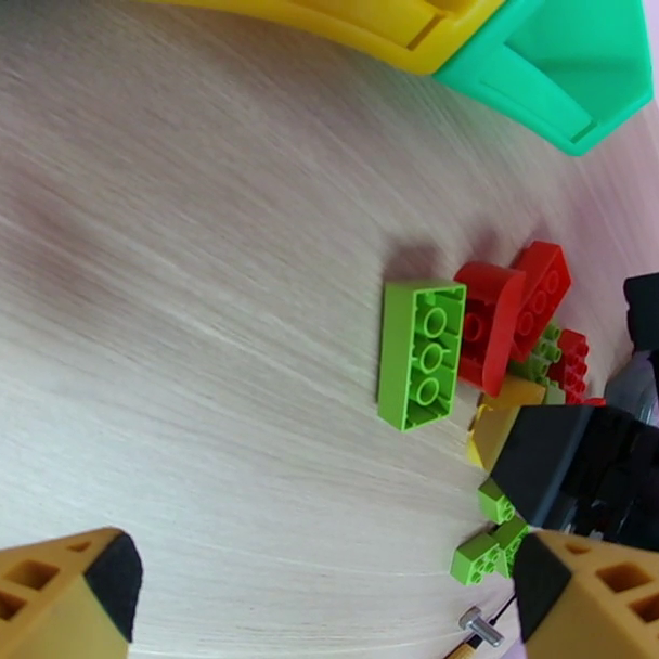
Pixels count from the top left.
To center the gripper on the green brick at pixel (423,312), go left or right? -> right
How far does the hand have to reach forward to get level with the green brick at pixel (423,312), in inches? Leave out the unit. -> 4.5
